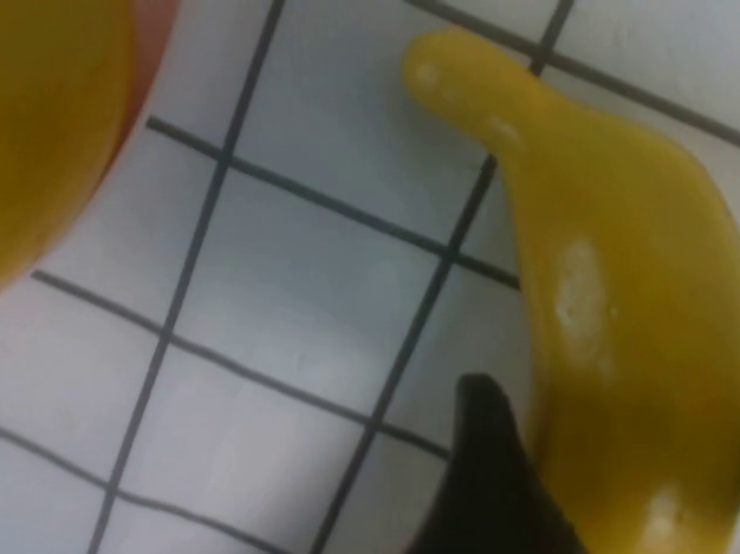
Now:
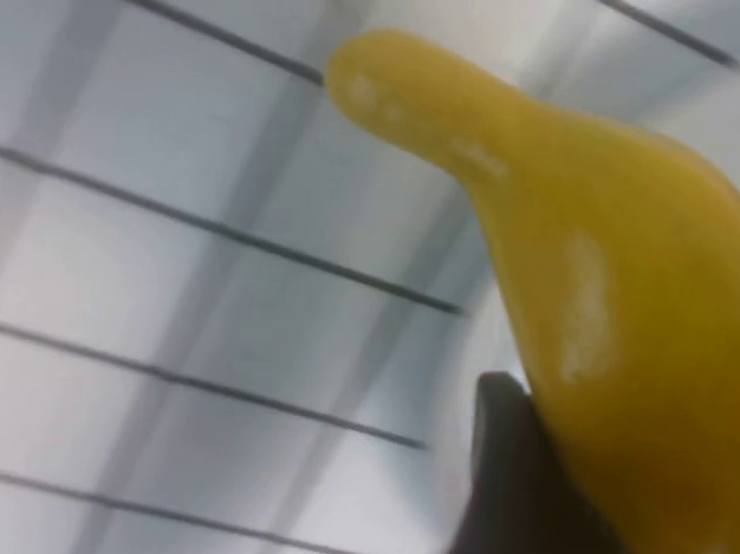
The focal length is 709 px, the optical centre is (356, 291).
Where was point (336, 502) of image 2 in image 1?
out of view
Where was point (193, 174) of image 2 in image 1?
out of view
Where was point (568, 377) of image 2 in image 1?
moved
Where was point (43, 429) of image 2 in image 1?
out of view
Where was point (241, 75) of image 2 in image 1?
out of view
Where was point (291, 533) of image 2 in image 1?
out of view
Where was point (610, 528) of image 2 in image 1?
on the gripper
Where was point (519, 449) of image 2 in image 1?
on the gripper
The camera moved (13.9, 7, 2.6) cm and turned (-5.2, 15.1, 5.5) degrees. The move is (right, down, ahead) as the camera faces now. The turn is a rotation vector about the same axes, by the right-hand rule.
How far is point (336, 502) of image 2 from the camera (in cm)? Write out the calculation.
In image 1: out of view, so can't triangulate
Estimated depth ≈ 20.1 cm
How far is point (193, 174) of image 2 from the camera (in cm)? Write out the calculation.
In image 1: out of view, so can't triangulate
Estimated depth ≈ 16.3 cm
